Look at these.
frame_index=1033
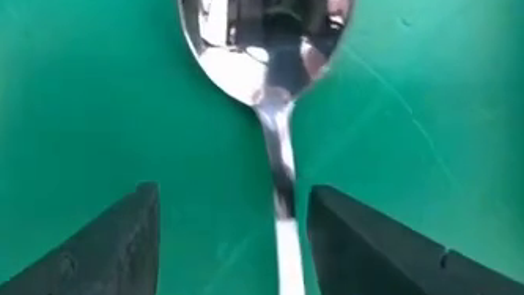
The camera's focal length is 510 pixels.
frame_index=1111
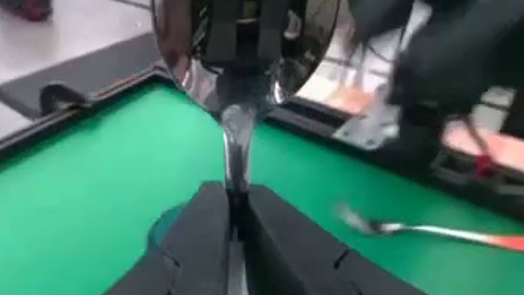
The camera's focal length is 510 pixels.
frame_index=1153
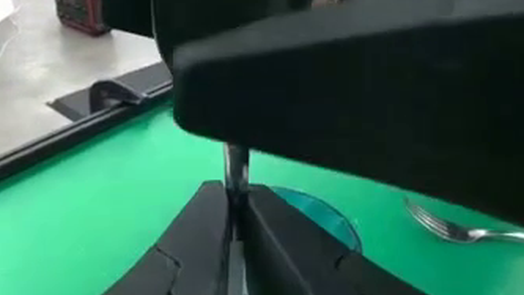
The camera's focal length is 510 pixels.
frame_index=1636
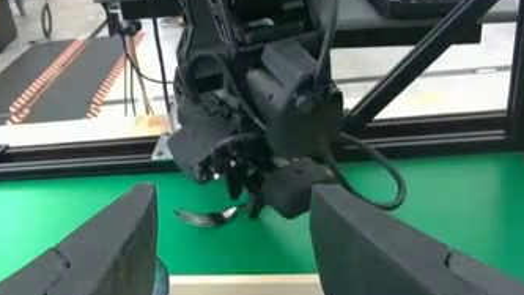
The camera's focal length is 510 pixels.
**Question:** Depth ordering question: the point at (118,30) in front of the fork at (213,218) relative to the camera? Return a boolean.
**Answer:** false

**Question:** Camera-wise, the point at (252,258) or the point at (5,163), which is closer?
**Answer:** The point at (252,258), it seems.

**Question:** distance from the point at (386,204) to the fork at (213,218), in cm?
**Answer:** 18.4 centimetres

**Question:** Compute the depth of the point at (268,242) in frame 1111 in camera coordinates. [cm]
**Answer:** That's 8.1 centimetres.

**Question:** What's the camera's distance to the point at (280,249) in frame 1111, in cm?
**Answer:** 7.6 centimetres, roughly.

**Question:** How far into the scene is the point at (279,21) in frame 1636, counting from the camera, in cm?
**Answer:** The point at (279,21) in frame 1636 sits about 40.8 centimetres away.

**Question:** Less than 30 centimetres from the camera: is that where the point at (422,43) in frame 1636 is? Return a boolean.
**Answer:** false

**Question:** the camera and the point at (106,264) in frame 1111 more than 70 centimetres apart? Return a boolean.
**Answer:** false

